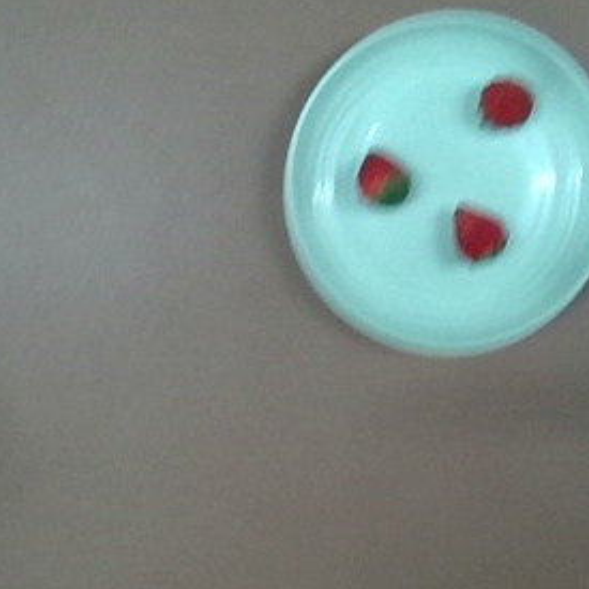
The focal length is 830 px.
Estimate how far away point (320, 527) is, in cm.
54.8
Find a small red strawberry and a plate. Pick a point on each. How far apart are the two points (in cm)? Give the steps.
Small red strawberry: pixel (508, 103), depth ≈ 48.7 cm
Plate: pixel (388, 268), depth ≈ 52.2 cm
Offset across the image ≈ 11.7 cm
Depth offset = 52.2 - 48.7 = 3.5 cm
Distance = √(offset across the image² + depth offset²) = √(11.7² + 3.5²) = 12.2 cm
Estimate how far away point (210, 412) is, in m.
0.538
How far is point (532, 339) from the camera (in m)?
0.532
